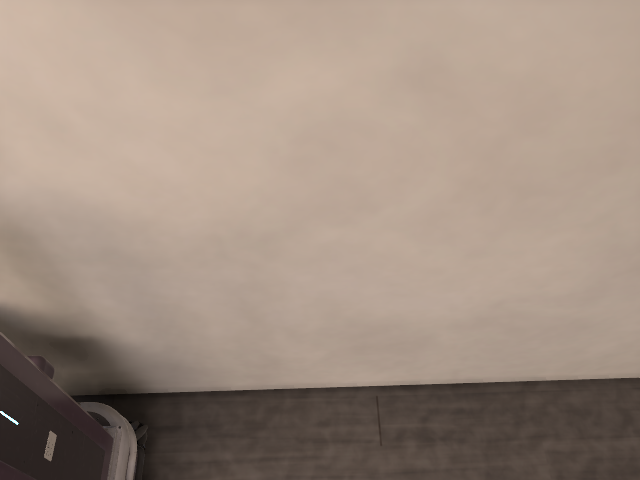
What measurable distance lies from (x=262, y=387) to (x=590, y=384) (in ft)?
3.122

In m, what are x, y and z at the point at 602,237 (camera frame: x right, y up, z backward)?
(0.521, 0.005, -1.081)

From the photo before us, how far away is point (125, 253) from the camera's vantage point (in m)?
1.074

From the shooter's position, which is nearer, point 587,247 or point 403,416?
point 587,247

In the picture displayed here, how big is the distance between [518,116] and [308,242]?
425mm

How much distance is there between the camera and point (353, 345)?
1453 mm

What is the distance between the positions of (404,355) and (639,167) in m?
0.781

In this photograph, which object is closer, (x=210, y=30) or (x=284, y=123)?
(x=210, y=30)

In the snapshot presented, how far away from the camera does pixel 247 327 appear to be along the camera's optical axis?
1.349m

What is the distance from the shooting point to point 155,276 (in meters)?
1.146

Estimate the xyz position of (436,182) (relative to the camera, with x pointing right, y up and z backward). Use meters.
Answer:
(0.185, 0.092, -0.932)

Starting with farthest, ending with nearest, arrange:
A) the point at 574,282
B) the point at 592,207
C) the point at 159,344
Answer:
the point at 159,344 > the point at 574,282 > the point at 592,207

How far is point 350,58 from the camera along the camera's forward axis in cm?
72.5

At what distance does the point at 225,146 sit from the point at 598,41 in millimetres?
507

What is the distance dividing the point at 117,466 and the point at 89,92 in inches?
36.93

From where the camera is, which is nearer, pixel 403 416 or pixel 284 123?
pixel 284 123

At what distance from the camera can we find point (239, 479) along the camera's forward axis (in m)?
1.559

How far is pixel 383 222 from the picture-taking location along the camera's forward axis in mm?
1019

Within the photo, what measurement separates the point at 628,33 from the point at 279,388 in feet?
4.238

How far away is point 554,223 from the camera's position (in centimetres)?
103.8

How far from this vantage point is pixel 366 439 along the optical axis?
63.62 inches

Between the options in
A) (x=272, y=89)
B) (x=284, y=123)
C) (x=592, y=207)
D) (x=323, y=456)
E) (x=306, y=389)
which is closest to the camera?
(x=272, y=89)

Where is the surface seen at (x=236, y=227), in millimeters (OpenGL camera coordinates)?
(-145, 22, -1017)
